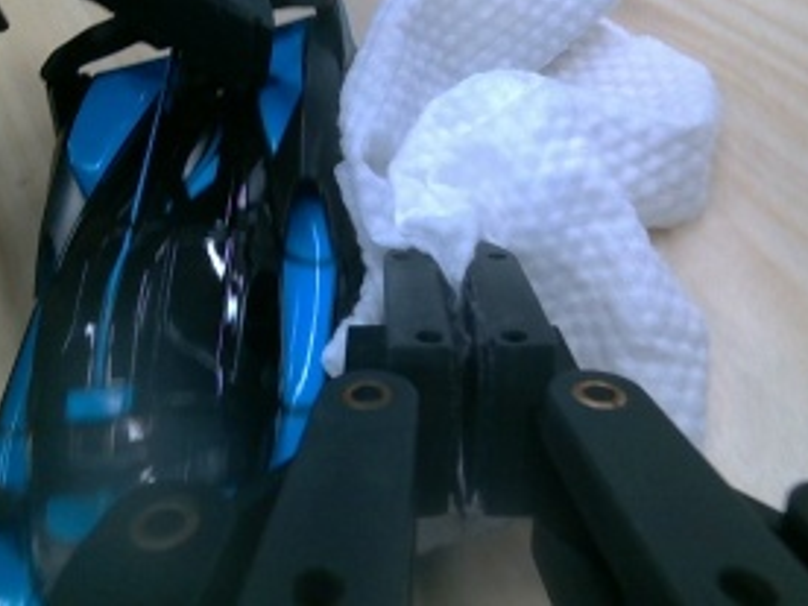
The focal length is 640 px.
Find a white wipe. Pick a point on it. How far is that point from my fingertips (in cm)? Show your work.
Where the fingertips would meet: at (438, 290), depth: about 11.2 cm
White wipe: at (528, 118), depth: about 9.6 cm
Ahead = object depth - fingertip depth = 9.6 - 11.2 = -1.6 cm
Right of the fingertips: about 1.2 cm
Down from the fingertips: about -2.7 cm
Distance = sqrt(ahead^2 + right^2 + down^2) = sqrt((-1.6)^2 + 1.2^2 + (-2.7)^2) = 3.4 cm
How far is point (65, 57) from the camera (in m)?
0.132
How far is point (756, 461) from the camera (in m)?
0.093
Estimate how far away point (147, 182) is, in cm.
11.2
